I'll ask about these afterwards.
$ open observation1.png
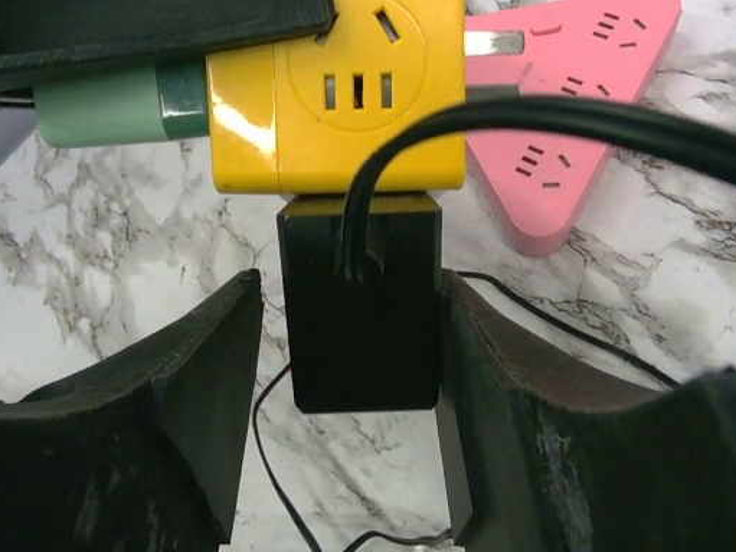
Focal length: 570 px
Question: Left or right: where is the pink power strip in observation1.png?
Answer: right

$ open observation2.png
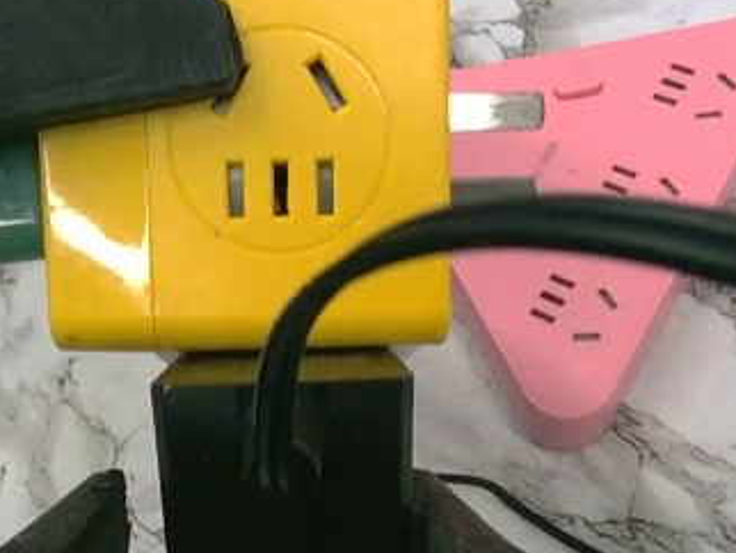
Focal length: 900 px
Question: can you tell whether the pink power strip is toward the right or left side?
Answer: right

